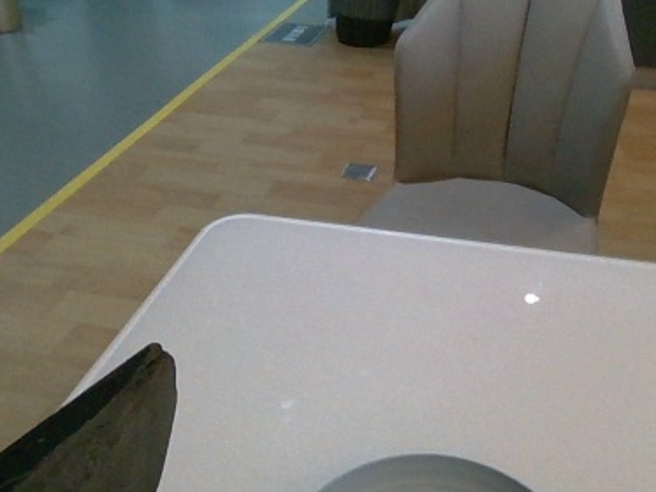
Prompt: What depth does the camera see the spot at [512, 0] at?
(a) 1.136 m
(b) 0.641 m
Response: (a) 1.136 m

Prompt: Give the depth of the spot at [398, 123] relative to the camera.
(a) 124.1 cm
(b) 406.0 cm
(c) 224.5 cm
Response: (a) 124.1 cm

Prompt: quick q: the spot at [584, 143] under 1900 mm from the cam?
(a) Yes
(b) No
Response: (a) Yes

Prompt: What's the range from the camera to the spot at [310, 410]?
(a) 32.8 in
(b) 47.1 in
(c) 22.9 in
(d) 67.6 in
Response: (c) 22.9 in

